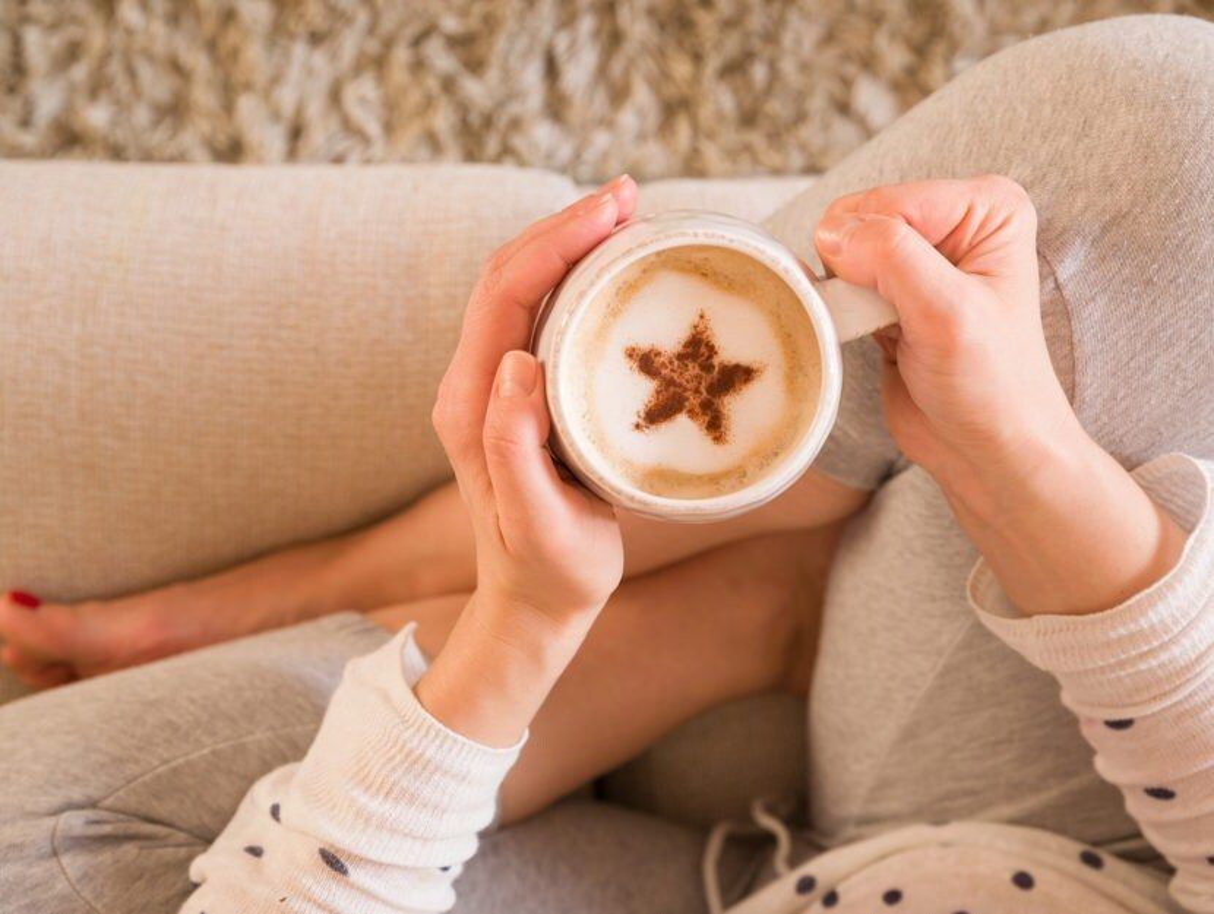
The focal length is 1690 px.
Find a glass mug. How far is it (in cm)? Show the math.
Location: (698, 231)
Edges: (549, 401), (879, 296)
Size in the image = √((879 − 549)² + (401 − 296)²) = 346 px
True size ≈ 11.0 cm
Depth = focal length × true size / size in the image = 1690 × 11.0 / 346 = 53.7 cm
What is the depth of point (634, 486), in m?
0.542
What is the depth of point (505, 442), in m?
0.539
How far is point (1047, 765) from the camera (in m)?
0.714
